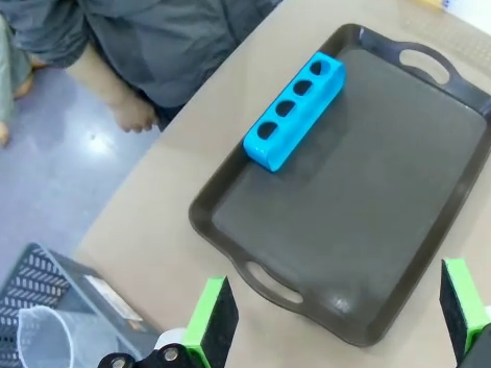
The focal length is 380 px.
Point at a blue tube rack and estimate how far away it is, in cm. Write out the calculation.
Pixel: (281, 127)
Opposite edges: (255, 161), (334, 59)
Span in pixels = √((334 - 255)² + (161 - 59)²) = 129 px
True span ≈ 17.3 cm
Depth = focal length · true span / span in pixels = 380 · 17.3 / 129 = 51.0 cm
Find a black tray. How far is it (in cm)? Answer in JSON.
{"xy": [346, 226], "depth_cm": 47.3}
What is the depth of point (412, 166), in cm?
49.5
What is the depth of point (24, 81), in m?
1.776
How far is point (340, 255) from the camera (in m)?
0.461
